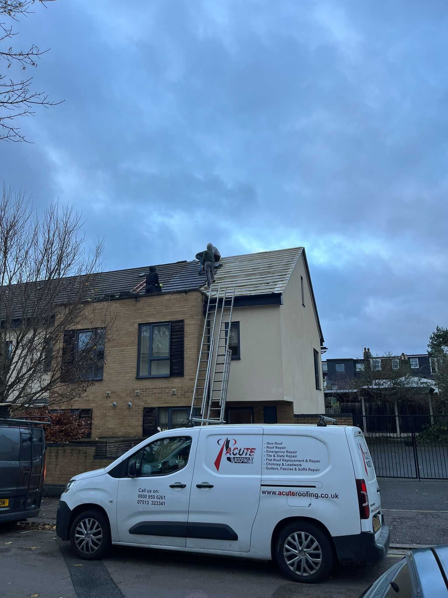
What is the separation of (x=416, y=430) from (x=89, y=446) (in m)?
14.2

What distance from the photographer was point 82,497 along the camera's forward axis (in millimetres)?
6949

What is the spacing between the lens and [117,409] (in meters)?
15.5

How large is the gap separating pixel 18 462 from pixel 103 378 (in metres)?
7.39

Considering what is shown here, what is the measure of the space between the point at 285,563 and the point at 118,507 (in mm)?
2400

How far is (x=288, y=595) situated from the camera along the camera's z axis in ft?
17.6

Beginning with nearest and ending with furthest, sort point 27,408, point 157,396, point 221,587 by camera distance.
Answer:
point 221,587 < point 27,408 < point 157,396

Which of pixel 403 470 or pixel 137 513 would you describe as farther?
pixel 403 470

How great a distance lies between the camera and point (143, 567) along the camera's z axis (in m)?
6.41

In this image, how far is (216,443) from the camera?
660 centimetres

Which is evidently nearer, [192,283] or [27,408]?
[27,408]

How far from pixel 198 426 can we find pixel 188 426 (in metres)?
0.72

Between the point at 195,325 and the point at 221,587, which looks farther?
the point at 195,325

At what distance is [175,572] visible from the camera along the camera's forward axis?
6.22m

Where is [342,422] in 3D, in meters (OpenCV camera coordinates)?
(3.34, 3.46, 13.72)

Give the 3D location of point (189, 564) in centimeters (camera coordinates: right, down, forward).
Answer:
(-47, 357, 655)

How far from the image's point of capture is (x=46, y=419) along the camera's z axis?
1399cm

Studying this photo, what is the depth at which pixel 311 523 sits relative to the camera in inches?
231

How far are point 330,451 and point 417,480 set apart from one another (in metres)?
8.81

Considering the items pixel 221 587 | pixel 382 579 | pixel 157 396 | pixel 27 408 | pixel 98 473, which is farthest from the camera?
pixel 157 396

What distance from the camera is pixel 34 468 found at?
29.2 feet

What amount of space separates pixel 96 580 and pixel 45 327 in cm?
713

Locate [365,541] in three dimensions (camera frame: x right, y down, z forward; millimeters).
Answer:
(1625, 2780, 5590)
